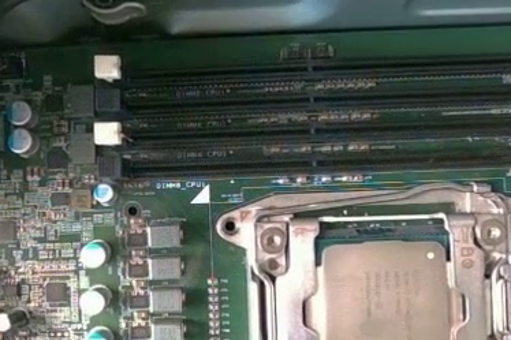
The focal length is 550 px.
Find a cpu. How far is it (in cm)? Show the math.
Position in the image: (387, 310)
Opposite edges: (306, 311), (450, 311)
Size in the image = 450 − 306 = 144 px
Real size ≈ 4.4 cm
Distance = focal length × real size / size in the image = 550 × 4.4 / 144 = 16.8 cm
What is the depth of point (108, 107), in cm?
16.1
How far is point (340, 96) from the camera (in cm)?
17.6
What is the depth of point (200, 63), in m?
0.18
